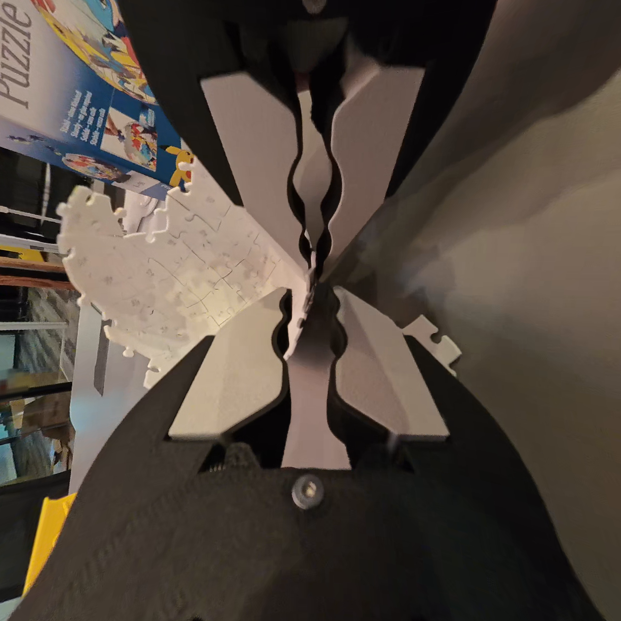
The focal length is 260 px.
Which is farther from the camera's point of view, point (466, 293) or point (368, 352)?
point (466, 293)

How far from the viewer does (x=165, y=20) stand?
0.201 feet

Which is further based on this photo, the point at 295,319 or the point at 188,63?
the point at 295,319

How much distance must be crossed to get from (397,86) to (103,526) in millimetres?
125

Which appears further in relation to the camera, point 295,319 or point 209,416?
point 295,319

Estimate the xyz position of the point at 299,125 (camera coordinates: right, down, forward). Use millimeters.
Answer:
(-3, -58, 82)

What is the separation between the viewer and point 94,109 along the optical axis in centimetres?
18.0

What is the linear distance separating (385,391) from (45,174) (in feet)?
7.516

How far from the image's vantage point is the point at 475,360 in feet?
0.413

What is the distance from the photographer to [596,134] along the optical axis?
0.104 meters

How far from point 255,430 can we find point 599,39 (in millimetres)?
193

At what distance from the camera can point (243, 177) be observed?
0.307ft

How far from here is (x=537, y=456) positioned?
4.40 inches

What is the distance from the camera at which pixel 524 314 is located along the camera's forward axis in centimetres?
11.6

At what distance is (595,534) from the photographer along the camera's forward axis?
3.97 inches

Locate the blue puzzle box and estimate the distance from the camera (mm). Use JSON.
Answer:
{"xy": [84, 111], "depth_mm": 176}

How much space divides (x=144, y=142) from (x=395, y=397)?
0.258 meters

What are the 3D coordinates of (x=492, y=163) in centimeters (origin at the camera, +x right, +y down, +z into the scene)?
(8.7, -7.0, 12.4)
